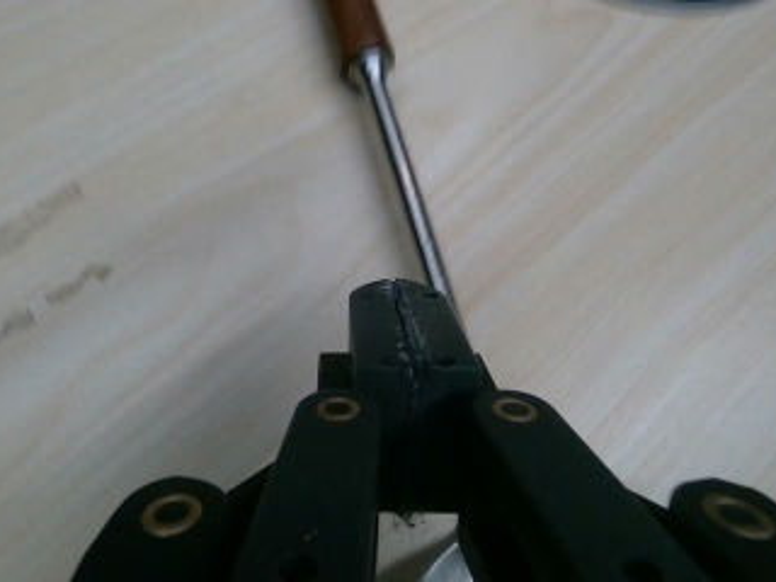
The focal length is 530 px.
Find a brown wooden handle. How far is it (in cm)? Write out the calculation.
Position in the image: (355, 37)
Opposite edges: (337, 36), (382, 26)
Apparent size = sqrt((382 - 337)**2 + (36 - 26)**2) = 46 px
Actual size ~ 1.5 cm
Depth = focal length * actual size / apparent size = 530 * 1.5 / 46 = 17.3 cm
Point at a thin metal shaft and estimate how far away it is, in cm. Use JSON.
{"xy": [369, 69], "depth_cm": 16.4}
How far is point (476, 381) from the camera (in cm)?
7.8
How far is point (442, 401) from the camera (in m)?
0.078
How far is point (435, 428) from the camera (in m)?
0.079
